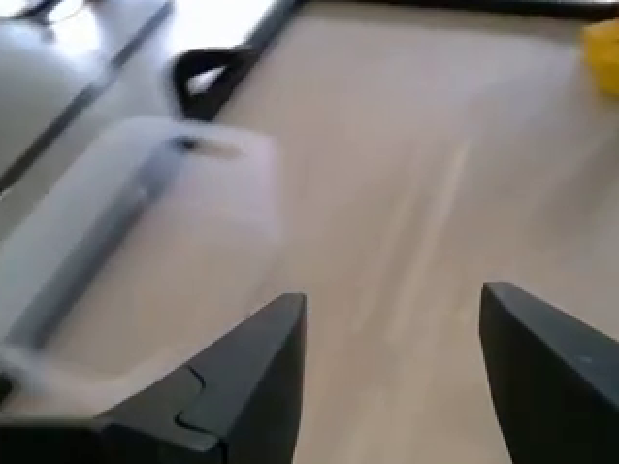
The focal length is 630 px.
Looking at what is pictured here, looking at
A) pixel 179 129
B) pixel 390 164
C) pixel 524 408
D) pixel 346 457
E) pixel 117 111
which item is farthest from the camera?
pixel 117 111

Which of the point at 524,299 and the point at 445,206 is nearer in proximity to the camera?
the point at 524,299

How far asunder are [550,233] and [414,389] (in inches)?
5.98

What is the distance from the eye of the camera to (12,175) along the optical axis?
1.944m

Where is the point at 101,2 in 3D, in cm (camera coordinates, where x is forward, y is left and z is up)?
(266.4, 89.3, 98.4)

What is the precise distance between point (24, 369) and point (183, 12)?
2376mm

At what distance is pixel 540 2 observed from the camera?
0.603 m

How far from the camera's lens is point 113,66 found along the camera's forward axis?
2284 millimetres

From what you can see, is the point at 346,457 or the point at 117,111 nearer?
the point at 346,457

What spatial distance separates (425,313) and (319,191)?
0.141m

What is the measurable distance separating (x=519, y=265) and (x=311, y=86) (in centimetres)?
27.2

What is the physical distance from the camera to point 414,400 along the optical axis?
37.3 cm

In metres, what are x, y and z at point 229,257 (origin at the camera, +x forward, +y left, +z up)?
(0.464, 0.058, -0.018)

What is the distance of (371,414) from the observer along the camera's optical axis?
0.372 meters

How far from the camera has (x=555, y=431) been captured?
78 millimetres

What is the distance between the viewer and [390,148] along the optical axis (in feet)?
1.704

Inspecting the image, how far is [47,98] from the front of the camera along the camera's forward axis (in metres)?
2.207

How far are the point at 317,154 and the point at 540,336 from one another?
453mm

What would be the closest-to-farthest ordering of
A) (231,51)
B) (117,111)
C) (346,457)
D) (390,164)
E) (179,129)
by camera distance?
(346,457), (179,129), (390,164), (231,51), (117,111)

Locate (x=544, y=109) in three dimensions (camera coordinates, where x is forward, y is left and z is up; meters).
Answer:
(0.520, -0.197, 0.103)

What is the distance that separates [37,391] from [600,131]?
45.7cm

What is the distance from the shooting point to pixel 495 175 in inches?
18.92

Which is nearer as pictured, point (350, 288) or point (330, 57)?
point (350, 288)
